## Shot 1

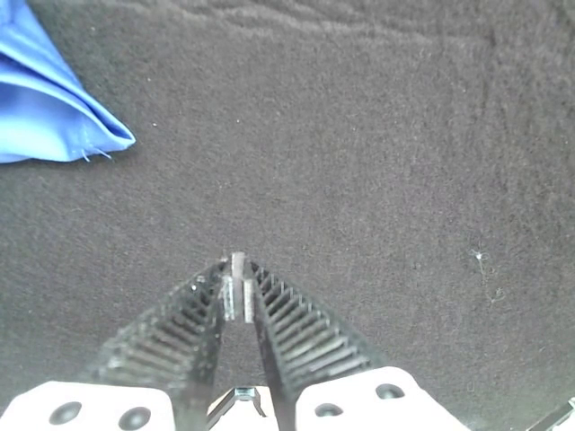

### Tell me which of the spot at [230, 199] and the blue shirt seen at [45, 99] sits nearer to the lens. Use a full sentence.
In this photo, of the spot at [230, 199] and the blue shirt seen at [45, 99], the one closer to the camera is the blue shirt seen at [45, 99].

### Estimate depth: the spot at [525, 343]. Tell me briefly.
The depth at the spot at [525, 343] is 257 millimeters.

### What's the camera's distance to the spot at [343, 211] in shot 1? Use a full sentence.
The spot at [343, 211] in shot 1 has a depth from the camera of 213 millimeters.

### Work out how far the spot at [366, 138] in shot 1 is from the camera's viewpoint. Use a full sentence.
By my estimate, the spot at [366, 138] in shot 1 is 198 millimeters from the camera.

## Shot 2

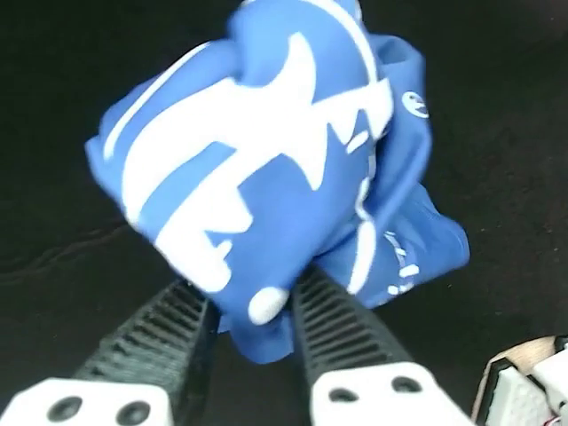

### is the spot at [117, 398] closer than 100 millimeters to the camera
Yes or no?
yes

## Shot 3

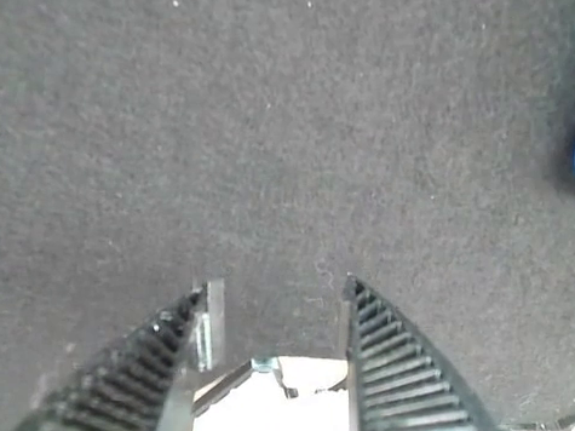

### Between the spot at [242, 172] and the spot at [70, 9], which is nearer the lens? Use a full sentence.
The nearer to the camera, of the spot at [70, 9] and the spot at [242, 172], is the spot at [70, 9].

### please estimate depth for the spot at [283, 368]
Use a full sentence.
From where the picture was taken, the spot at [283, 368] is about 268 millimeters away.

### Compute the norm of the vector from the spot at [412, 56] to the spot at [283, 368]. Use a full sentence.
From the spot at [412, 56] to the spot at [283, 368] it is 160 millimeters.

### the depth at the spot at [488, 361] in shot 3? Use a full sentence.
The picture puts the spot at [488, 361] in shot 3 at a depth of 292 millimeters.

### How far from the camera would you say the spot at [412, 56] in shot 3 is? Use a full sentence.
Measured from the camera, the spot at [412, 56] in shot 3 is 175 millimeters away.

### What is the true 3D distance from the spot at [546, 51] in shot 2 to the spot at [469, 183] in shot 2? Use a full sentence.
The spot at [469, 183] in shot 2 lies at a distance from the spot at [546, 51] in shot 2 of about 96 millimeters.

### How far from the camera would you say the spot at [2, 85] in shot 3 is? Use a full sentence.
The depth of the spot at [2, 85] in shot 3 is 166 millimeters.

